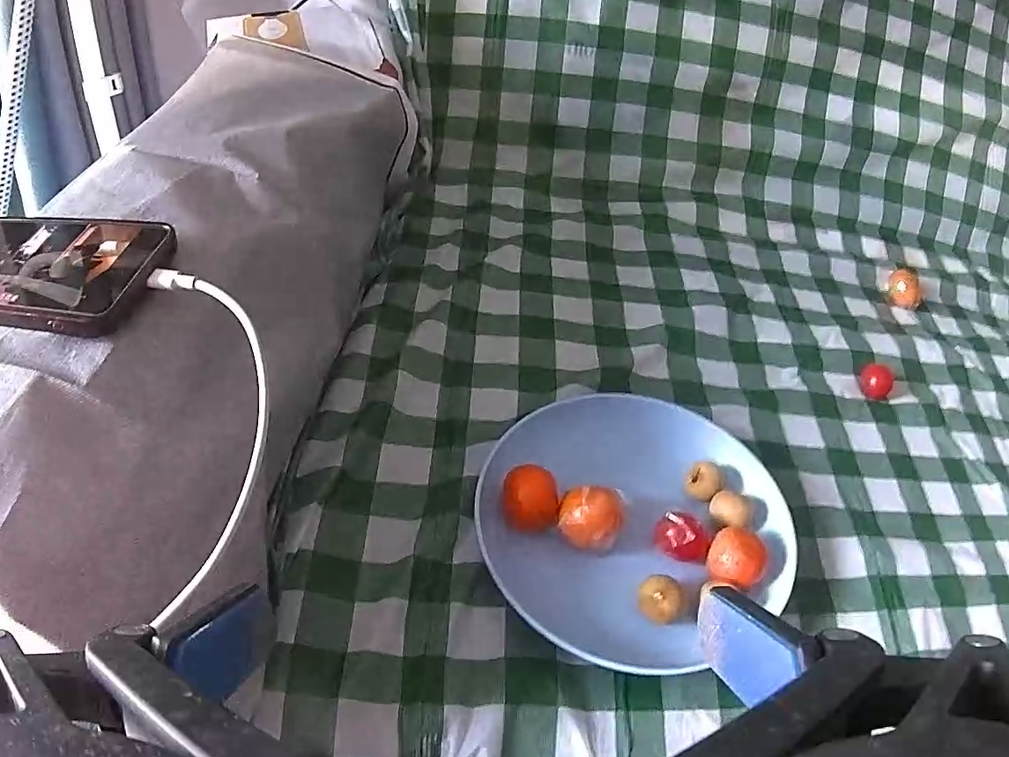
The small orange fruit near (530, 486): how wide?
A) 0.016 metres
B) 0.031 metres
B

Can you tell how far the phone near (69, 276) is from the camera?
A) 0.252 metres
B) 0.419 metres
A

